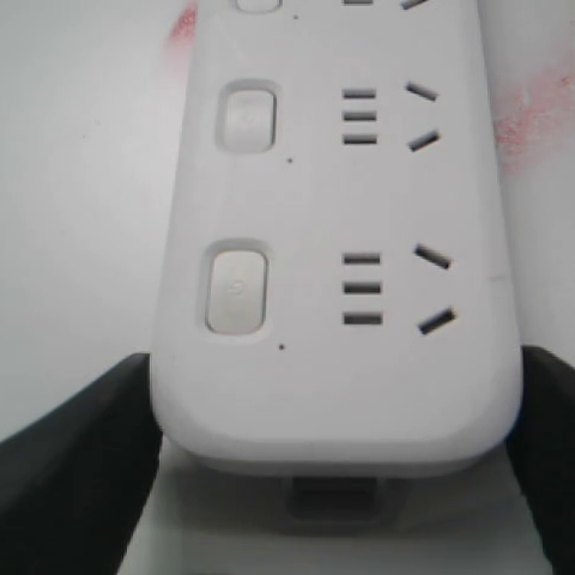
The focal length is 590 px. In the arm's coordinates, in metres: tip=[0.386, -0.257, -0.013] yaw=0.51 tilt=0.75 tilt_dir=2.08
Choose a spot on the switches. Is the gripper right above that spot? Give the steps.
Switches: pixel (237, 288)
Going straight down, the gripper lands at: (336, 426)
Offset right in the image ≈ -0.018 m
Offset up in the image ≈ 0.021 m
Image right, in the arm's axes = (cos(yaw), sin(yaw)) = (cos(0.51), sin(0.51)) = (0.873, 0.488)
Image up, in the arm's axes = (-sin(yaw), cos(yaw)) = (-0.488, 0.873)
Move = offset right × image right + offset up × image up = -0.018 × (0.873, 0.488) + 0.021 × (-0.488, 0.873) = (-0.026, 0.010) m
Target = tip + move = (0.386, -0.257) + (-0.026, 0.010) = (0.360, -0.247) m
Distance to move = √((-0.026)² + 0.010²) = 0.028 m
Lined up (within 0.02 m)? 0.028 ≥ 0.02, so no
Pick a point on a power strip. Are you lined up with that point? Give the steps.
Power strip: pixel (332, 240)
Going straight down, the gripper lands at: (336, 426)
Offset right in the image ≈ -0.002 m
Offset up in the image ≈ 0.030 m
Image right, in the arm's axes = (cos(yaw), sin(yaw)) = (cos(0.51), sin(0.51)) = (0.873, 0.488)
Image up, in the arm's axes = (-sin(yaw), cos(yaw)) = (-0.488, 0.873)
Move = offset right × image right + offset up × image up = -0.002 × (0.873, 0.488) + 0.030 × (-0.488, 0.873) = (-0.016, 0.025) m
Target = tip + move = (0.386, -0.257) + (-0.016, 0.025) = (0.370, -0.232) m
Distance to move = √((-0.016)² + 0.025²) = 0.030 m
Lined up (within 0.02 m)? 0.030 ≥ 0.02, so no
